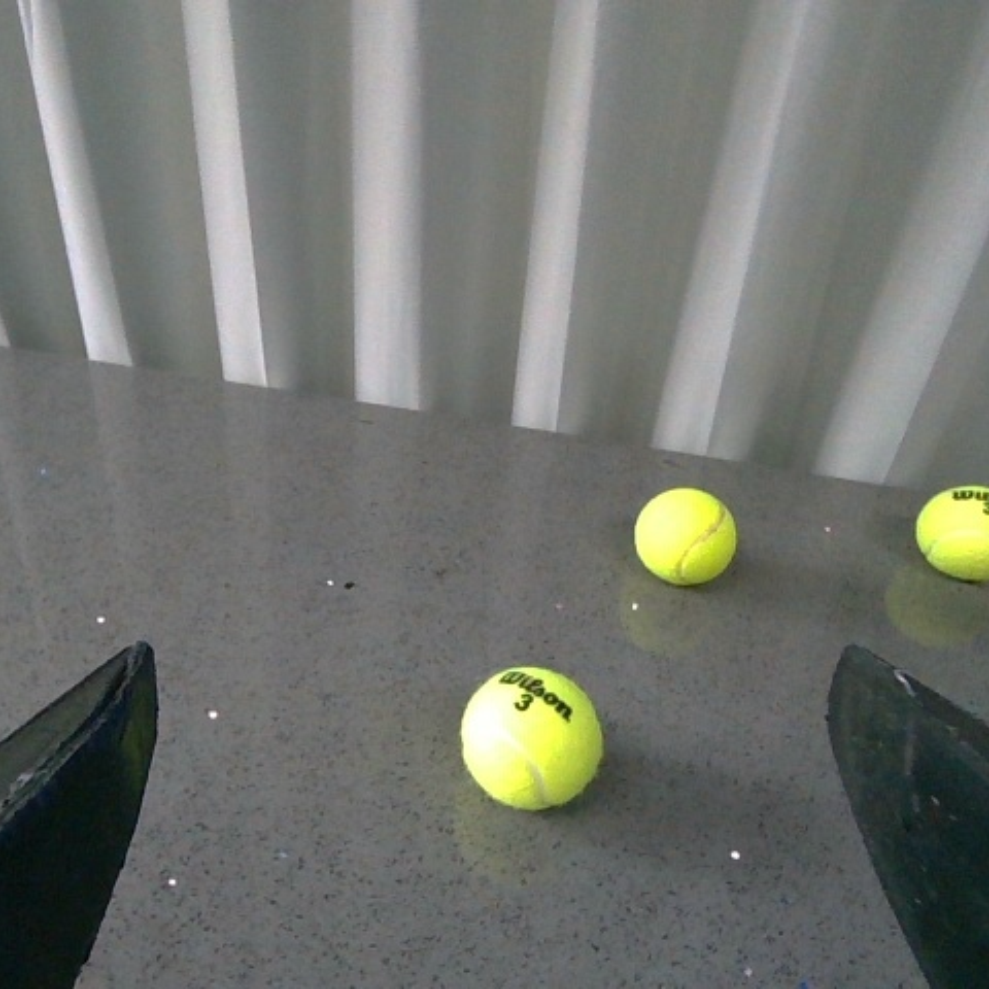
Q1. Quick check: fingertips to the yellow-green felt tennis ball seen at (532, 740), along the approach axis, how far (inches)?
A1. Looking down the gripper's axis, the fingertips are behind the yellow-green felt tennis ball seen at (532, 740) by 7.6in.

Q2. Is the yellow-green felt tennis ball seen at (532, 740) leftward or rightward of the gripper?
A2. With respect to the fingers, the yellow-green felt tennis ball seen at (532, 740) is located on the right.

